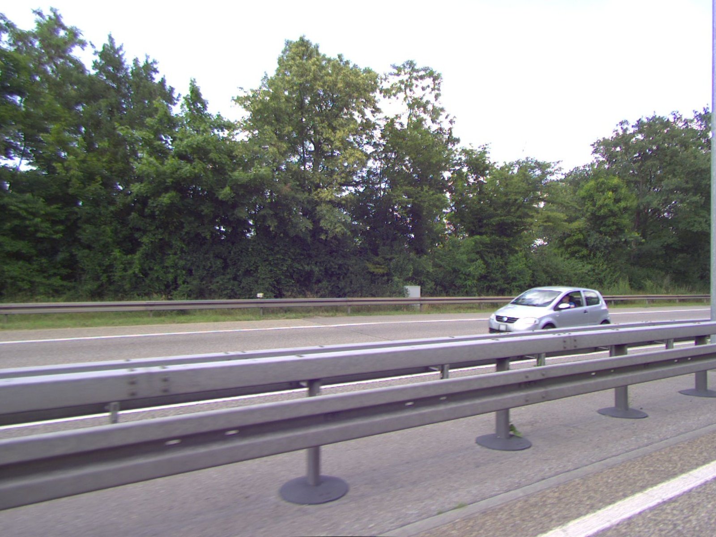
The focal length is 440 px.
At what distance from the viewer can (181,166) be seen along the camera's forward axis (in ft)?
54.4

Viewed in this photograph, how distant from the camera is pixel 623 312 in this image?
13476 millimetres

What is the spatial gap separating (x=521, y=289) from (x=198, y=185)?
21522 millimetres

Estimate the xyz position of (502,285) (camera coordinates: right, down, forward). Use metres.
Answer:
(9.28, 1.06, 28.56)

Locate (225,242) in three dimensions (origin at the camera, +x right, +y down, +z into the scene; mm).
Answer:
(-5850, -1095, 19289)

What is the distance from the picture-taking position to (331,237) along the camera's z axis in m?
21.6

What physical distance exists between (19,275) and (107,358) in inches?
388

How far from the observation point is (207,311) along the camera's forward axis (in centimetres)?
1702

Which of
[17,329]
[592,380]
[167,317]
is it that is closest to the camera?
[592,380]

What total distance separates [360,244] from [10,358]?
2286 cm

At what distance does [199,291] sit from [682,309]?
26657mm

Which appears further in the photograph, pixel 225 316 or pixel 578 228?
pixel 578 228

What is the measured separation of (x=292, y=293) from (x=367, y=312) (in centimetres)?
366

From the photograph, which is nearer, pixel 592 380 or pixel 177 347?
pixel 592 380

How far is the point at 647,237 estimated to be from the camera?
128 feet

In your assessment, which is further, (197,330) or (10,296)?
(10,296)

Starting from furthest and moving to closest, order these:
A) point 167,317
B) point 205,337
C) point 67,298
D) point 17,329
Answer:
1. point 67,298
2. point 167,317
3. point 17,329
4. point 205,337

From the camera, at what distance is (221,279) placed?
62.9ft

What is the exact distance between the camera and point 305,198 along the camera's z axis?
19.7 metres

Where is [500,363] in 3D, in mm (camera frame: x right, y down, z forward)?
(1341, 863, 4195)

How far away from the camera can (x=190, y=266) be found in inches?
732

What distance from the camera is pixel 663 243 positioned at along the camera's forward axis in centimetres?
3916

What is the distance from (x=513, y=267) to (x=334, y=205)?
41.2 feet
